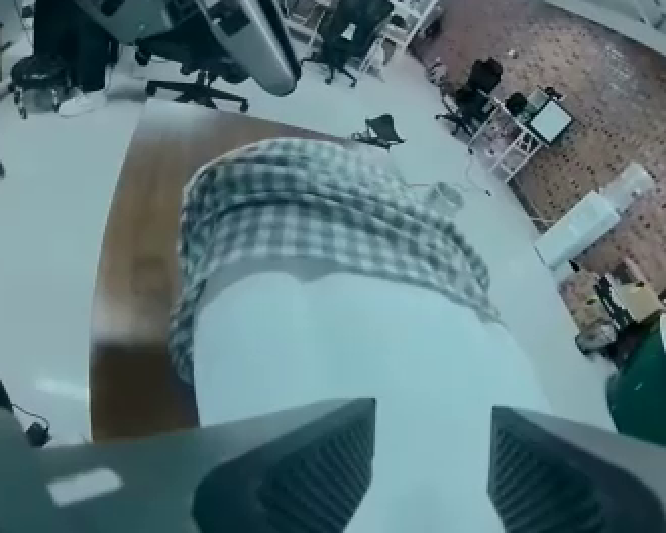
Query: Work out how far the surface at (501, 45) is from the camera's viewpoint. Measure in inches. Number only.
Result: 144.1
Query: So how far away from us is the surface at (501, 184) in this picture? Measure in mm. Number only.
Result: 3100
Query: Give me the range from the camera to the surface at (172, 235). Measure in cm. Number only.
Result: 47.3
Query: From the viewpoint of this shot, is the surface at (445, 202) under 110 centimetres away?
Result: no
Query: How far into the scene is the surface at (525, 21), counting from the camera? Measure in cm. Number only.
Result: 323.5
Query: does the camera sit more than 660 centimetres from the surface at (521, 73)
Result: no
